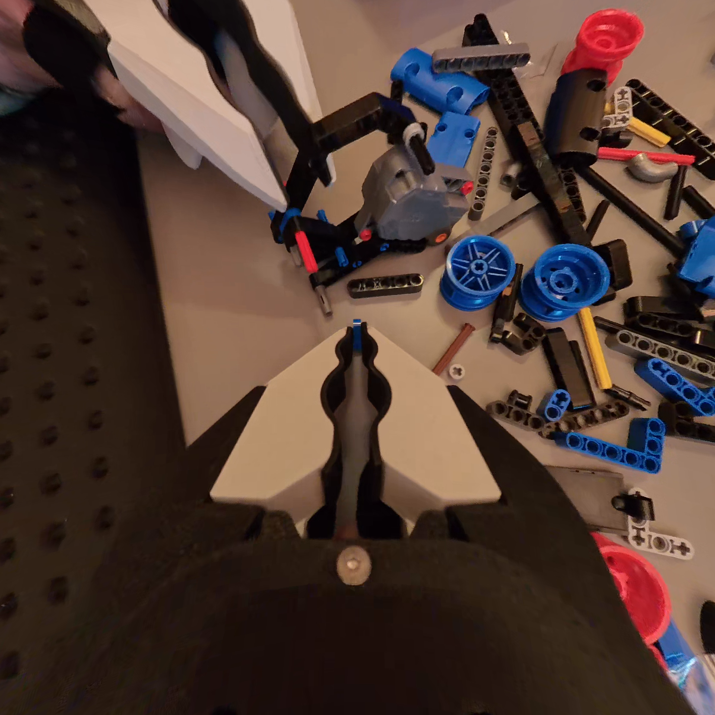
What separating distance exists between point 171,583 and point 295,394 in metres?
0.051

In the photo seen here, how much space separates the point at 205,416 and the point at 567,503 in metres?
0.154

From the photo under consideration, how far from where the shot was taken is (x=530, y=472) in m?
0.069

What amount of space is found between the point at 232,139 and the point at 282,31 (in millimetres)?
48

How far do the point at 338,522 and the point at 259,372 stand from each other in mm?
83

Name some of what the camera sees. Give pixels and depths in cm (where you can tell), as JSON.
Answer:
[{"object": "red pin", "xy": [305, 249], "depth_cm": 12.8}, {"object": "small blue pin", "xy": [356, 336]}, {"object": "assembly", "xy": [406, 193], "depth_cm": 11.9}]

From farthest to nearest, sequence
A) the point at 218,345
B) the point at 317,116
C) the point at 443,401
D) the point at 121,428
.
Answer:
the point at 218,345 → the point at 121,428 → the point at 317,116 → the point at 443,401

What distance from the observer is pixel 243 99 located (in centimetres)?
14.3

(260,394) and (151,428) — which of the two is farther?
(151,428)

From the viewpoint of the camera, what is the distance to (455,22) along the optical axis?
19.7 centimetres

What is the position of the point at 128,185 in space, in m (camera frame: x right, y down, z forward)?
(-0.140, -0.106, 0.184)

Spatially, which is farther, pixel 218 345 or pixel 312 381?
pixel 218 345

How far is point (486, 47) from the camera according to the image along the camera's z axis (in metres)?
0.169

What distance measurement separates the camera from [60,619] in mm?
121

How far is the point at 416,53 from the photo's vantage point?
0.181m

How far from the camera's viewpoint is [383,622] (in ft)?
0.142

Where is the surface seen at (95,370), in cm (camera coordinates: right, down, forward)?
(-12.7, 0.6, 14.5)

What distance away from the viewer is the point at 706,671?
0.101 meters
